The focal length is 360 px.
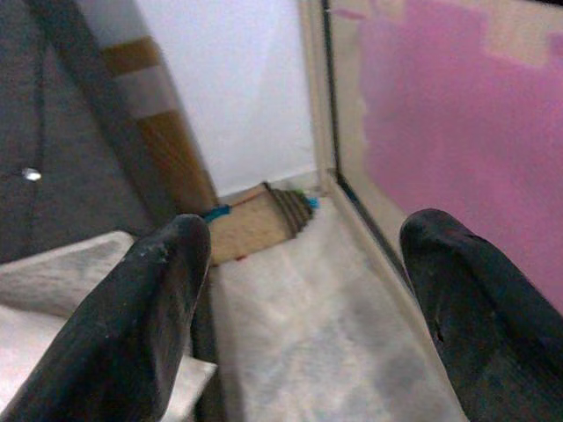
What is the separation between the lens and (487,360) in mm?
63

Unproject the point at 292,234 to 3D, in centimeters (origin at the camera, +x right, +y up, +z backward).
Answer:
(2.7, -6.5, -107.0)

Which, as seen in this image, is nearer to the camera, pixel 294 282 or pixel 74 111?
pixel 74 111

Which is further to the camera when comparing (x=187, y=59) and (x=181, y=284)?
(x=187, y=59)

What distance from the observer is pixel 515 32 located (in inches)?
13.72

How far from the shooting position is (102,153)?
0.56 metres

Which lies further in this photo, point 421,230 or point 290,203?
point 290,203

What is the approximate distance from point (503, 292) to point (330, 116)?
0.97 m

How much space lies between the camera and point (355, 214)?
0.99m

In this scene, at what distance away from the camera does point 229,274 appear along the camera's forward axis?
1.03 meters

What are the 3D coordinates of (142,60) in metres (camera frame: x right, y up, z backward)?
(-0.333, 0.362, -0.844)

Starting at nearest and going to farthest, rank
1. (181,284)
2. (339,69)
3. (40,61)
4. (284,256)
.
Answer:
(181,284), (40,61), (339,69), (284,256)

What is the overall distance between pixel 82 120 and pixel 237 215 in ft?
1.96

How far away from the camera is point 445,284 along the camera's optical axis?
76 mm

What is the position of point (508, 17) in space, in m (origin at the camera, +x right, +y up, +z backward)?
(0.222, 0.194, -0.351)

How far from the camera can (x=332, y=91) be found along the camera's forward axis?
0.92 m

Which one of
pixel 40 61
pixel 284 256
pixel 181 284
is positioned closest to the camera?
pixel 181 284

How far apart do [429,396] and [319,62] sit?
32.00 inches

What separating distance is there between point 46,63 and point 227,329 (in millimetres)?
684

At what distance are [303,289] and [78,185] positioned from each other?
1.947ft

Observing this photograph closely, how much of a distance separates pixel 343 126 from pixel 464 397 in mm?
883

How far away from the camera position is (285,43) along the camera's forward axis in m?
0.93

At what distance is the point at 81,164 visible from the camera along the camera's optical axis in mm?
563
